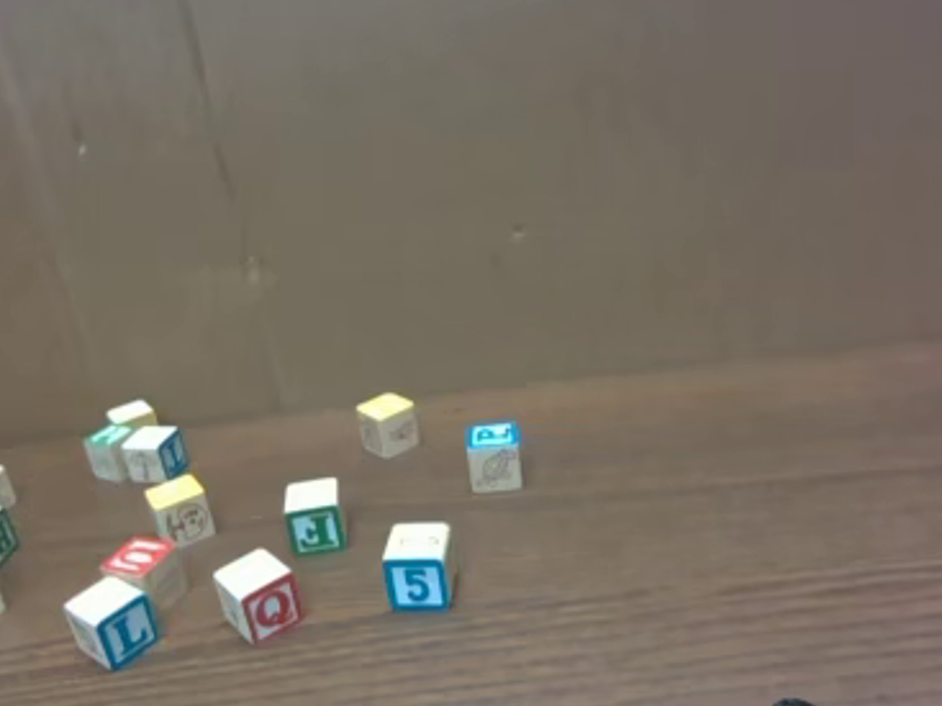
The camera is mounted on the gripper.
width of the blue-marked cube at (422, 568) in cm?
For the blue-marked cube at (422, 568), the width is 3.4 cm.
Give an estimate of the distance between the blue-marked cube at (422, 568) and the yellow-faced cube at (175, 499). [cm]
The 3D distance between the blue-marked cube at (422, 568) and the yellow-faced cube at (175, 499) comes to 16.8 cm.
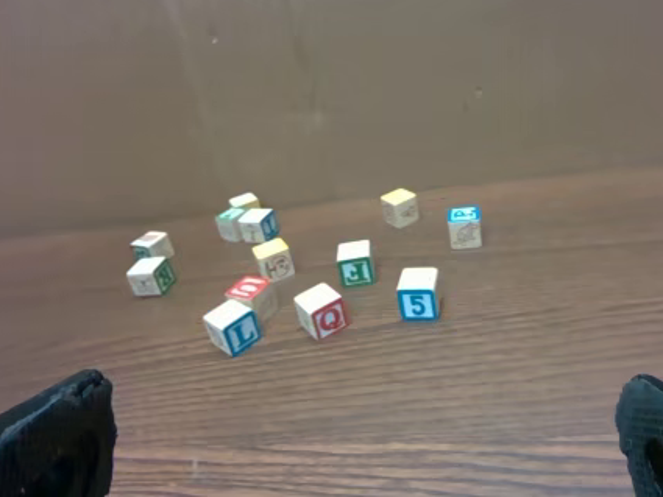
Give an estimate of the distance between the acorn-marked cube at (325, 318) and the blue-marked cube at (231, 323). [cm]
The 3D distance between the acorn-marked cube at (325, 318) and the blue-marked cube at (231, 323) comes to 7.4 cm.
